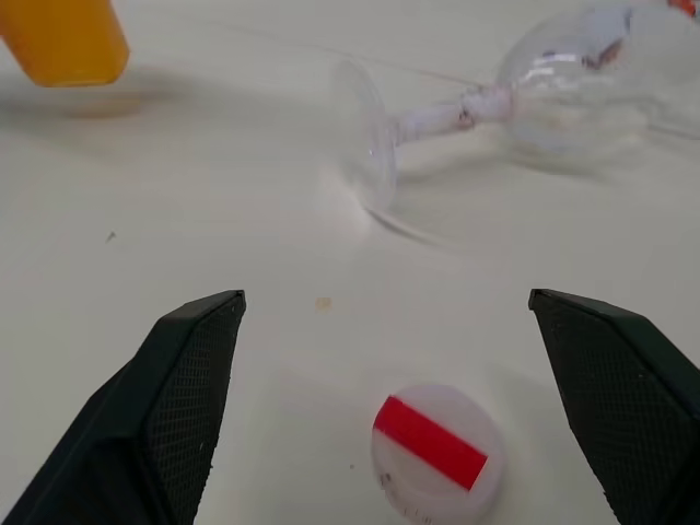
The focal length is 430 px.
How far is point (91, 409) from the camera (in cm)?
6.0
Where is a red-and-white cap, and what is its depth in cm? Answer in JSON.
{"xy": [436, 451], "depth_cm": 12.6}
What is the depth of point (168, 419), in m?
0.063
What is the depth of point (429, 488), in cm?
12.2
